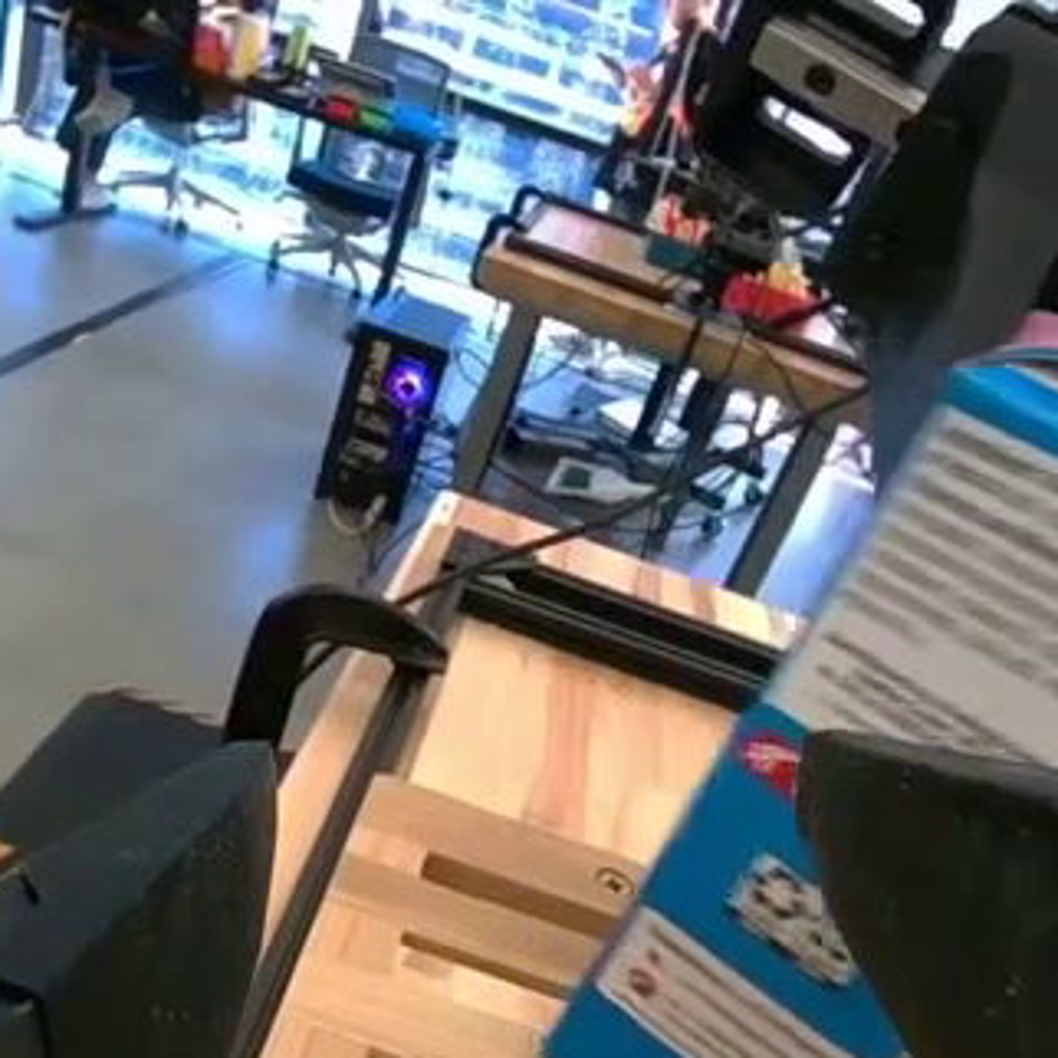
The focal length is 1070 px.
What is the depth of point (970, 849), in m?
0.078
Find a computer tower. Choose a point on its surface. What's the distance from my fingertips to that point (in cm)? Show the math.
Where the fingertips would meet: pixel (536, 788), depth ≈ 11.0 cm
Computer tower: pixel (409, 333), depth ≈ 251.8 cm
Ahead = object depth - fingertip depth = 251.8 - 11.0 = 240.8 cm
Right of the fingertips ≈ -7.7 cm
Down from the fingertips ≈ -65.4 cm
Straight-line distance = sqrt(ahead^2 + right^2 + down^2) = sqrt(240.8^2 + (-7.7)^2 + (-65.4)^2) = 249.6 cm
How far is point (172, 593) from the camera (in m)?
2.173
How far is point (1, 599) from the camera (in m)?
1.986
